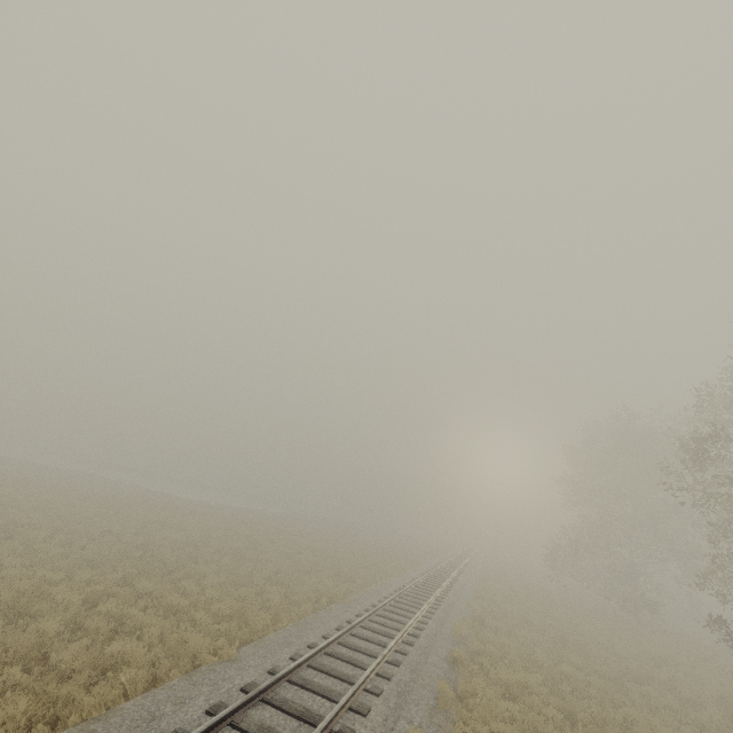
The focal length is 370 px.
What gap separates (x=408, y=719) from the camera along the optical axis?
838cm

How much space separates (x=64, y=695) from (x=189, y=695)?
85.0 inches

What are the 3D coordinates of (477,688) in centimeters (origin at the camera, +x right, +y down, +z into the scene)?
(316, 922, 1048)

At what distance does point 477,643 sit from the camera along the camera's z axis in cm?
1433

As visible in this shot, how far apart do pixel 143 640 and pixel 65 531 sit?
11961 mm

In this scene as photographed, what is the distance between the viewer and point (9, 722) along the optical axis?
19.3 ft

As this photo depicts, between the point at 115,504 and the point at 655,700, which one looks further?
the point at 115,504

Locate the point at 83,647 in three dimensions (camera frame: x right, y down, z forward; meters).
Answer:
(-6.72, 6.66, 8.69)

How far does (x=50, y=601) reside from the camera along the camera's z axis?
10688 mm

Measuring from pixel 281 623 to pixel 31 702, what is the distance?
7472 millimetres

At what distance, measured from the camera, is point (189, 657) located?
9.36 meters

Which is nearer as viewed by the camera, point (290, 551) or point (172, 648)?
point (172, 648)

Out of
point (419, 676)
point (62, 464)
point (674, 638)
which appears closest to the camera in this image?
point (419, 676)

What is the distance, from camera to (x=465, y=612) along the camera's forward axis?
1992cm

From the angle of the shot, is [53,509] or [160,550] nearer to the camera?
[160,550]

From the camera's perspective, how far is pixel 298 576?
63.8ft

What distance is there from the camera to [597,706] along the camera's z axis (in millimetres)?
11523

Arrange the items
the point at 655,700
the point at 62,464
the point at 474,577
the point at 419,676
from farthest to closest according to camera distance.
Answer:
1. the point at 62,464
2. the point at 474,577
3. the point at 655,700
4. the point at 419,676

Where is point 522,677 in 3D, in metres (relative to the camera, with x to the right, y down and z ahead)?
(5.26, 10.45, 12.32)
